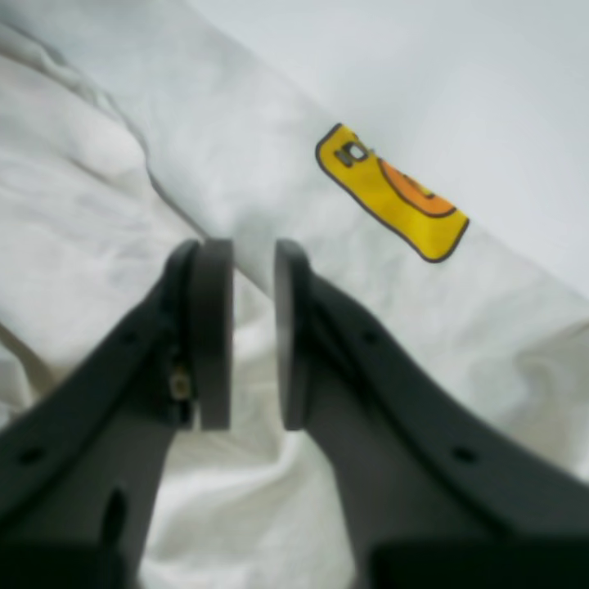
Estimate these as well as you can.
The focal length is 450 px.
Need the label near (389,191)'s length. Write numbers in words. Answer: eight centimetres
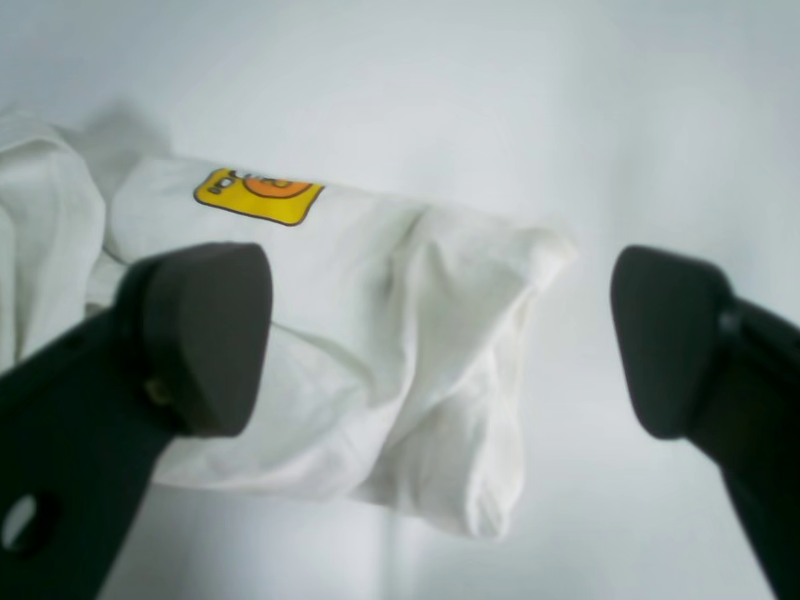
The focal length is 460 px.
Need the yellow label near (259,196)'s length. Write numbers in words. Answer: eight centimetres
